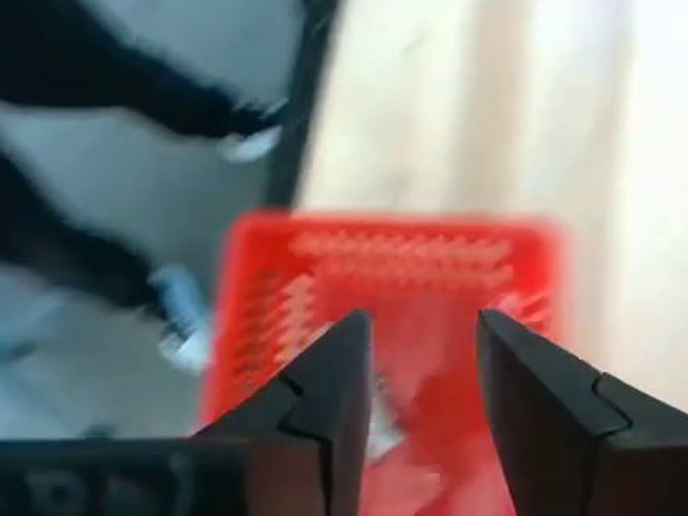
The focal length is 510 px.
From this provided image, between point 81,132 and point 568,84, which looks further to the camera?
point 81,132

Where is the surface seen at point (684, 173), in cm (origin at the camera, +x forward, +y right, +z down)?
(18.8, 13.2, -3.3)

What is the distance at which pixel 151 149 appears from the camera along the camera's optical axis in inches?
50.42

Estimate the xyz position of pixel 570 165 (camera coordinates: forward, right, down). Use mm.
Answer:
(204, 93, -38)

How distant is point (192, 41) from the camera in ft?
4.396

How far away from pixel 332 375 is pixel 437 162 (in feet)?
0.547

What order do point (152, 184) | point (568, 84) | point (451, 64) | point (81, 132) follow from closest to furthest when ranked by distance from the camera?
point (568, 84) → point (451, 64) → point (152, 184) → point (81, 132)

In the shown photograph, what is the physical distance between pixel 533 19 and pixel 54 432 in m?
1.295

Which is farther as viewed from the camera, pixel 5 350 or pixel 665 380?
pixel 5 350

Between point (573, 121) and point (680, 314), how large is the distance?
8.7 centimetres

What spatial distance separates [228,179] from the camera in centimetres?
118.2

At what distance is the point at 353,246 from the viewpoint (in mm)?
188

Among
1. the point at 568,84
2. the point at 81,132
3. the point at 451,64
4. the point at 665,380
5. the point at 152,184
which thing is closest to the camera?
the point at 665,380

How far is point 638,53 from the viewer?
7.97 inches

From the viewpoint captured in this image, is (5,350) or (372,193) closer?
(372,193)

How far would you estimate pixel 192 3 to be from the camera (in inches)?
53.91

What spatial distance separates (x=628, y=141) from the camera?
0.197 meters

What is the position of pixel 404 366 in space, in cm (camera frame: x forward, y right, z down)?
(21.0, 2.5, 4.4)

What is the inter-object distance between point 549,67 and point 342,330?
0.179m

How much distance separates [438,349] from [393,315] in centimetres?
2.4

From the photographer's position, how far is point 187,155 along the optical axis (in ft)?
4.076

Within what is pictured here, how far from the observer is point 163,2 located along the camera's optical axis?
1.407 m

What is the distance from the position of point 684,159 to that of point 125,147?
1.330 m
